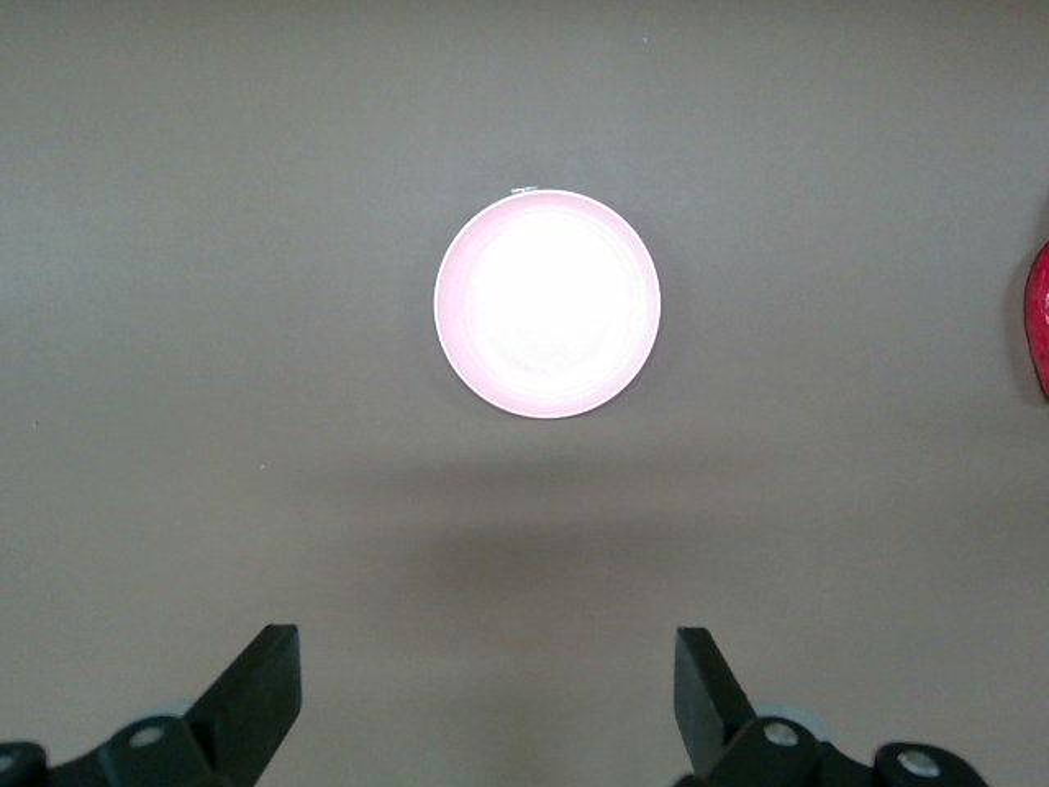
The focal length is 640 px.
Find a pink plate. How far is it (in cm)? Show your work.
Location: (548, 286)
Opposite edges: (547, 191), (547, 417)
Size in pixels = 417 - 191 = 226 px
Actual size: about 19.7 cm
Depth = focal length * actual size / size in pixels = 640 * 19.7 / 226 = 55.8 cm
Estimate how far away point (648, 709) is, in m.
0.625
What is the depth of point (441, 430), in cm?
59.7
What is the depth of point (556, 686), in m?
0.625
